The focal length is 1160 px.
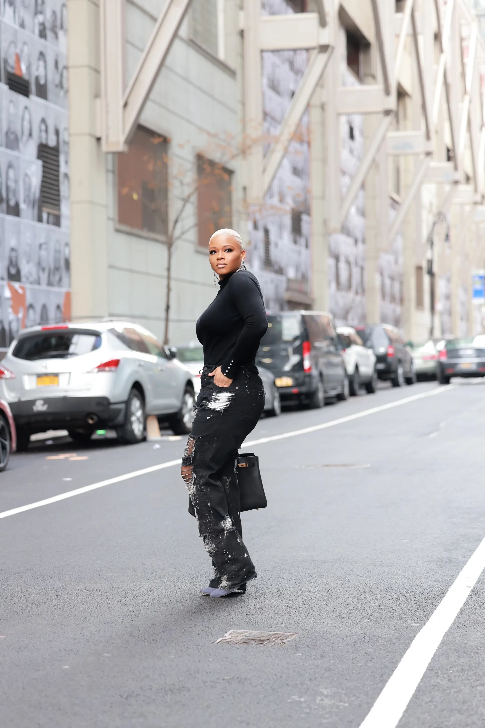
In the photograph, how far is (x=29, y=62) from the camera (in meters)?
22.5

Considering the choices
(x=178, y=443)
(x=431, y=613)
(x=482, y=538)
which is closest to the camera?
(x=431, y=613)

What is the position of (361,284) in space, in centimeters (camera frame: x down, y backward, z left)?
(-368, -5381, -550)

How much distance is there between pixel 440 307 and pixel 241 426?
61.6 m

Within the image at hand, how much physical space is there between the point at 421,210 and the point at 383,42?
2326 centimetres

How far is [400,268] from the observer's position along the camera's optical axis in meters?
63.3

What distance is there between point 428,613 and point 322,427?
12.6m

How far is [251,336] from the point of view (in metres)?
5.80

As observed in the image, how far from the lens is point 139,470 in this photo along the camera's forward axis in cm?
1212

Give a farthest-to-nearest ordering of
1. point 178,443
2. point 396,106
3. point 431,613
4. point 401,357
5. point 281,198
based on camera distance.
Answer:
point 396,106 > point 281,198 > point 401,357 > point 178,443 > point 431,613

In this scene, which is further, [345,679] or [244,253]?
[244,253]

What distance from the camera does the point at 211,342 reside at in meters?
6.04

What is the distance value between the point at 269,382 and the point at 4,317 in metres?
4.93

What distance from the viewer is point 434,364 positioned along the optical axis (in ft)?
124

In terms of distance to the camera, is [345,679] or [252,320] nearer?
[345,679]

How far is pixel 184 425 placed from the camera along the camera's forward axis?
17297 millimetres

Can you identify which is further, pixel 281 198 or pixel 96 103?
pixel 281 198

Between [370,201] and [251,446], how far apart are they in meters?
42.3

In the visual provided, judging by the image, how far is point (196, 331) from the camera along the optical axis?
6.24m

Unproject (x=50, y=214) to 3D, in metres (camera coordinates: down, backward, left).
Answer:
(-2.99, -23.34, 3.85)

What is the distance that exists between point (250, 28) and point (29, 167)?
14965 millimetres

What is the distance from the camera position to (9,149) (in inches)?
843

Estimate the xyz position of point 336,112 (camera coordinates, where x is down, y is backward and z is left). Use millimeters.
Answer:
(-9575, -44281, -3560)
